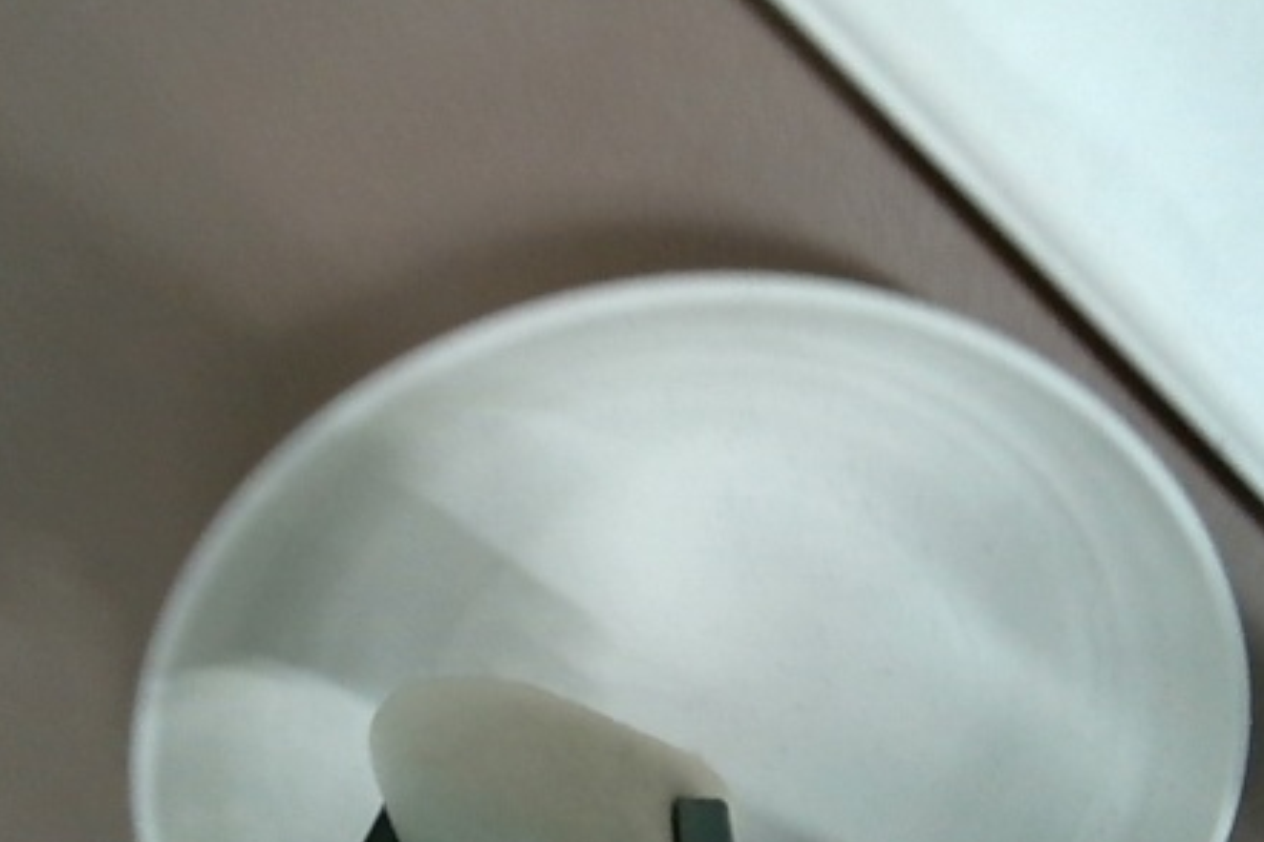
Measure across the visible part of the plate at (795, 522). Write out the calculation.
Physical size ≈ 18.7 cm
Edge pixels: (172, 597), (1245, 668)
Size in the image = sqrt((1245 - 172)^2 + (668 - 597)^2) = 1075 px
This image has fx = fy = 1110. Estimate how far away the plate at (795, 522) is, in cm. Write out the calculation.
Distance from the camera = focal length * physical size / size in the image = 1110 * 18.7 / 1075 = 19.3 cm
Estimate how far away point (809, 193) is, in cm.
18.0
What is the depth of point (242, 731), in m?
0.196
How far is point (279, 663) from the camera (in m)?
0.194
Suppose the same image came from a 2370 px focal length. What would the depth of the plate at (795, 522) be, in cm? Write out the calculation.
Distance from the camera = focal length * physical size / size in the image = 2370 * 18.7 / 1075 = 41.2 cm
